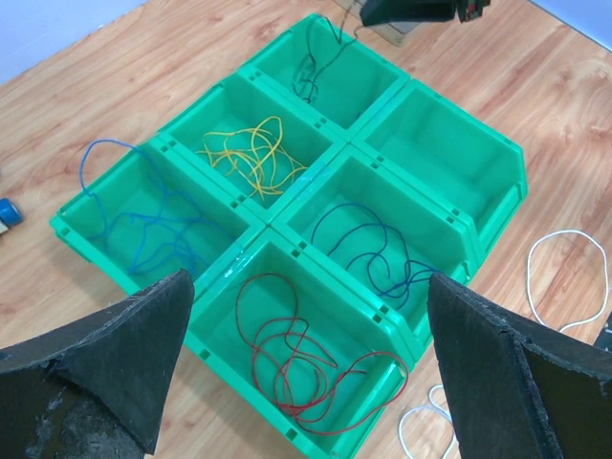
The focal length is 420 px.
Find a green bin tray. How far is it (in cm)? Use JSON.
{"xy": [136, 188], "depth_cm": 44.4}
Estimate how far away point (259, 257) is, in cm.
36.9
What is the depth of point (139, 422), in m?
0.105
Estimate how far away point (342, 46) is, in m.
0.477
